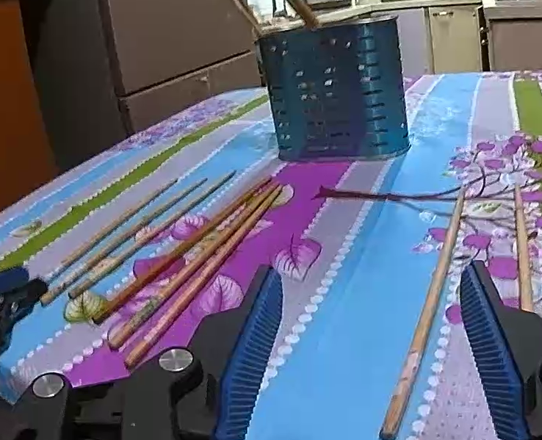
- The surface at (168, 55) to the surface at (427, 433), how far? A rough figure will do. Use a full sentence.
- The surface at (168, 55) and the surface at (427, 433) sit about 106 cm from each other.
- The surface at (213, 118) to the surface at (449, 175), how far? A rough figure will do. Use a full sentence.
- The surface at (213, 118) and the surface at (449, 175) sit about 49 cm from each other.
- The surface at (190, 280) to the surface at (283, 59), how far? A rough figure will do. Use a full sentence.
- The surface at (190, 280) and the surface at (283, 59) sit about 24 cm from each other.
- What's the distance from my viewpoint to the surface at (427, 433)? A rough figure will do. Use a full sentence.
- The camera is separated from the surface at (427, 433) by 16 cm.
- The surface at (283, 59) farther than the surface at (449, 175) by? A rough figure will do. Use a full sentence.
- How much farther the surface at (283, 59) is than the surface at (449, 175) from the camera: 6 cm.
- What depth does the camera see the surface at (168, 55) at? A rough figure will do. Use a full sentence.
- The surface at (168, 55) is at a depth of 105 cm.
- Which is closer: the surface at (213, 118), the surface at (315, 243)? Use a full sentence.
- Weighing the surface at (213, 118) against the surface at (315, 243) for camera distance, the nearer is the surface at (315, 243).
